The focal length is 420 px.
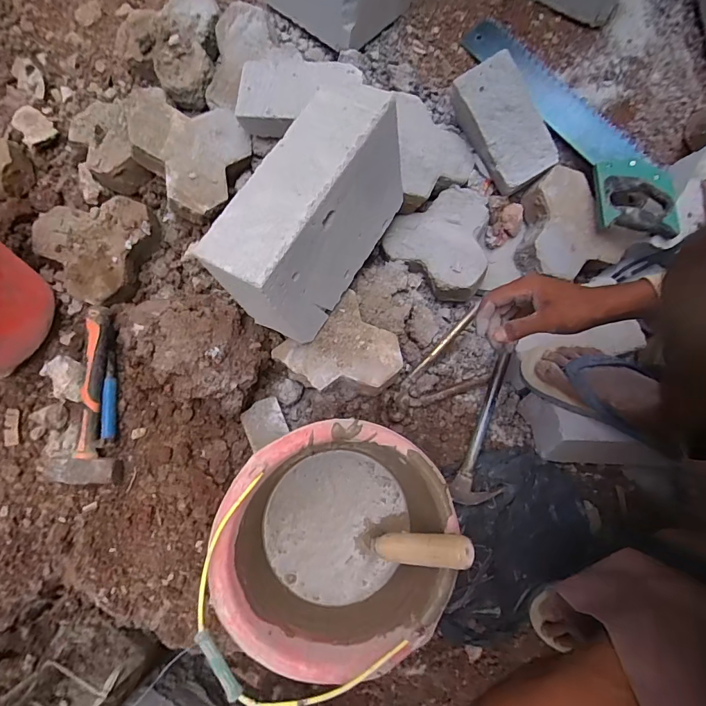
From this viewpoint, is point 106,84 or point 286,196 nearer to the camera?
point 286,196

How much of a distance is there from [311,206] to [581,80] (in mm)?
676

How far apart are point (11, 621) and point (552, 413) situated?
1026 mm

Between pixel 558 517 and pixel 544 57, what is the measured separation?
2.738 feet

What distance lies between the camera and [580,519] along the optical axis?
65.8 cm

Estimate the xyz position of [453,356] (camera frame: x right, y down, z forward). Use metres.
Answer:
(0.173, 0.007, 0.720)

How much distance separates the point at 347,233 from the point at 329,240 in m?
0.050

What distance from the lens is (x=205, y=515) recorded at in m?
0.650

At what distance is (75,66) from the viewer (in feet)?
2.814

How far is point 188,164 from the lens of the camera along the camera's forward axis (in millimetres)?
698

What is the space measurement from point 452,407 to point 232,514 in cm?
39.2

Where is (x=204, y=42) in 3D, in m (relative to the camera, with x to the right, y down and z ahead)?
(-0.270, -0.565, 0.764)

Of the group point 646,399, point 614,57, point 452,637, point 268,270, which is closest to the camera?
point 268,270

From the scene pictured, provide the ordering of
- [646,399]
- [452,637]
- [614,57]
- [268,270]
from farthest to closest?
1. [614,57]
2. [452,637]
3. [646,399]
4. [268,270]

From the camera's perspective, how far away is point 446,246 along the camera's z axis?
743mm

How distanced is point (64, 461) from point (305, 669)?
471 mm

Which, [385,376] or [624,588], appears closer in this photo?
[624,588]

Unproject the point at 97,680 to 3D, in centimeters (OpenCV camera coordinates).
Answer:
(-48.8, 62.6, 80.2)

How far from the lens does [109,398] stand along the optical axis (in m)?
0.682

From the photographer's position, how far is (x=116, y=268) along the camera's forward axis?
28.02 inches

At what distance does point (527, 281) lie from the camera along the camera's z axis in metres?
0.465

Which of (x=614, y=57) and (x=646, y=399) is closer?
(x=646, y=399)

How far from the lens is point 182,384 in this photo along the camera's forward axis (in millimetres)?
587
